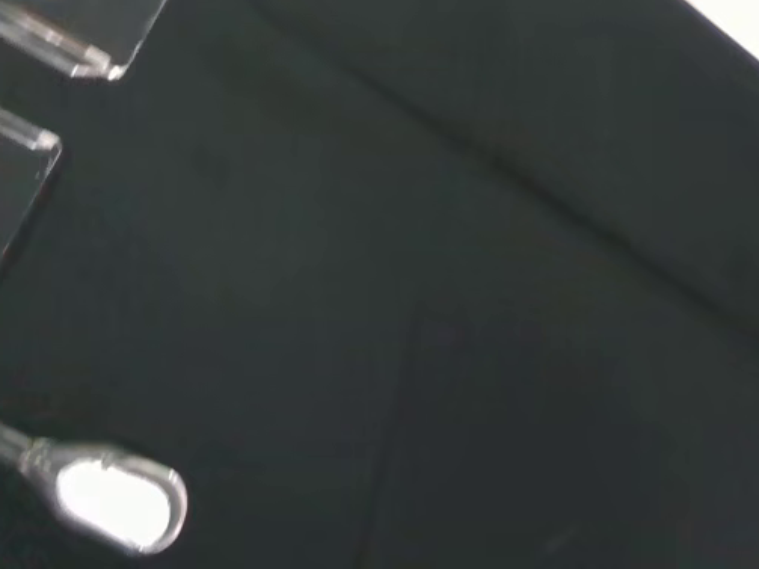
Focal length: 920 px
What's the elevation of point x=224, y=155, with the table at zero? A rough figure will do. About 0cm.
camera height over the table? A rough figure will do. About 42cm.
